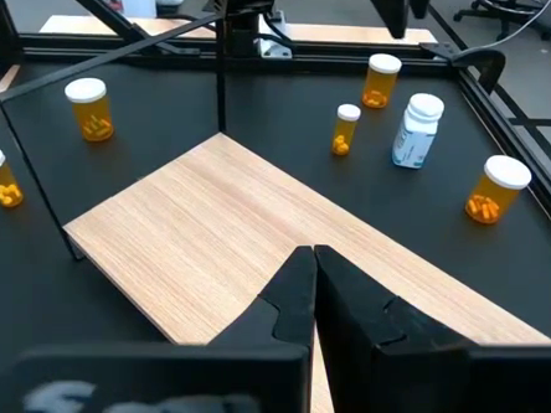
### In image coordinates, is the end effector's position left of the white cap at 509,173?
Yes.

### gripper left or right of the small amber bottle at 349,113?
Left.

### Seen in the photo, is the white cap at 509,173 positioned left or right of the newly placed bottle at 426,104?
Right.

### With the white cap at 509,173 as the fixed target, is the newly placed bottle at 426,104 moved down or up in the image?
Down.

### Would the fingertips undershoot the white cap at 509,173 if the gripper advanced 10 cm?
Yes.

